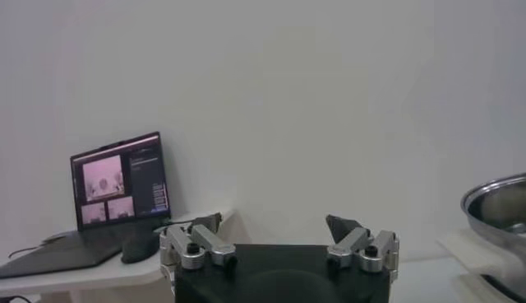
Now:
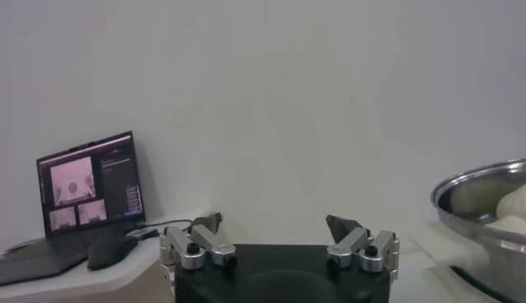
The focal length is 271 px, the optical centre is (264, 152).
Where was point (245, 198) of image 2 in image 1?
[267, 199]
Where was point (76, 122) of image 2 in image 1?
[107, 122]
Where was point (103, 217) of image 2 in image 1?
[131, 213]
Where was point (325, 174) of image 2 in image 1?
[348, 178]
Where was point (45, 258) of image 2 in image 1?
[80, 250]
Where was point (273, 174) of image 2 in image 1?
[295, 176]
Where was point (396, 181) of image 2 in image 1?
[421, 186]
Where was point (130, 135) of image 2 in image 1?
[157, 135]
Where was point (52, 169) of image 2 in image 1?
[84, 166]
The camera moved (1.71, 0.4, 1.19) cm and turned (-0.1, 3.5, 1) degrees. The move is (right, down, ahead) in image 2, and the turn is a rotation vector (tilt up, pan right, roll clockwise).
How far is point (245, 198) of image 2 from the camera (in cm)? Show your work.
Same point in image 1: (267, 199)
Lens distortion: small
Corrected for the turn = (267, 199) rotated by (0.1, -3.5, -1) degrees = (251, 199)
Disparity in x = 251 - 245 = 6 px, too small to triangulate
Depth ≈ 71.7 cm
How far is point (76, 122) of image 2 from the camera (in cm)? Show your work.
Same point in image 1: (107, 122)
Lens distortion: small
Corrected for the turn = (107, 122) rotated by (0.1, -3.5, -1) degrees = (83, 123)
Disparity in x = 83 - 76 = 7 px, too small to triangulate
Depth ≈ 82.0 cm
